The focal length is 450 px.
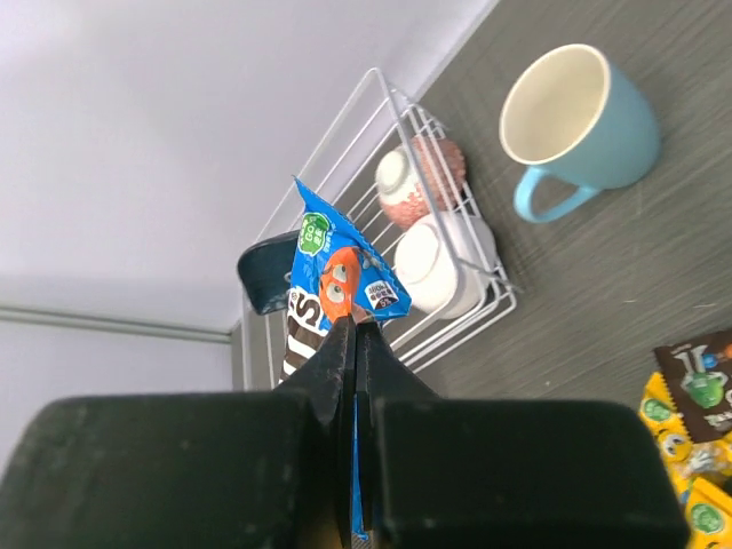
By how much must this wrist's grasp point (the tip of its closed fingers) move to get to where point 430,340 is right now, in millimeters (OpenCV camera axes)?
(73, 56, 350)

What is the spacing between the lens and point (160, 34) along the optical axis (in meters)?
0.512

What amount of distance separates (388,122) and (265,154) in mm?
193

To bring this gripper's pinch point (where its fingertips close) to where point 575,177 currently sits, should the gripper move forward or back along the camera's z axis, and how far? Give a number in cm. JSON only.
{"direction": "forward", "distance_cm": 17.1}

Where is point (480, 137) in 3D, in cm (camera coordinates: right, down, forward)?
(12.5, -15.0, 49.4)

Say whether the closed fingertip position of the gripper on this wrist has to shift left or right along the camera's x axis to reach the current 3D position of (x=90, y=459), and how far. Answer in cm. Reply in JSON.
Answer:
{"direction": "left", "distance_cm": 1.7}

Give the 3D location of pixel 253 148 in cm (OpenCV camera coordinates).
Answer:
(-17.1, -18.8, 66.9)

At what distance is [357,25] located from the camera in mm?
545

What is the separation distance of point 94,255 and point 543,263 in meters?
0.764

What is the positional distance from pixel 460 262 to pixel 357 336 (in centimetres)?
26.9

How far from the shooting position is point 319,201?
0.499 feet

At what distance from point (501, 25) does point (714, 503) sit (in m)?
0.481

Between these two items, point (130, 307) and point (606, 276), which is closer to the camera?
point (606, 276)

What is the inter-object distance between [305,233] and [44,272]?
2.869ft

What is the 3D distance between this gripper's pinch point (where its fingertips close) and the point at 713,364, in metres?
0.247

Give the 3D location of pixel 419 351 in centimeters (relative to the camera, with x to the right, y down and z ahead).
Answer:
(5.9, 8.9, 51.1)

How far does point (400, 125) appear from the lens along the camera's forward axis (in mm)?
452

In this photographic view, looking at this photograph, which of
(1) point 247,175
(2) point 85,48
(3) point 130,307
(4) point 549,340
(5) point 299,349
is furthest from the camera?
(3) point 130,307

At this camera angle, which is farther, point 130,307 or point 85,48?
point 130,307

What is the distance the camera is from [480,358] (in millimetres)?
439

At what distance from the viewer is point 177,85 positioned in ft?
1.857

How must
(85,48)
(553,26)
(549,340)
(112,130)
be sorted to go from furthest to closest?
(112,130)
(85,48)
(553,26)
(549,340)

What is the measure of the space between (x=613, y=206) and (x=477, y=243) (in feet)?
0.367

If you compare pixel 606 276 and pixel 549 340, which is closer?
pixel 606 276

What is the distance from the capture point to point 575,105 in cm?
33.4

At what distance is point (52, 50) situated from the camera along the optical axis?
50.5 centimetres

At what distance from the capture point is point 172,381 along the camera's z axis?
98.1 cm
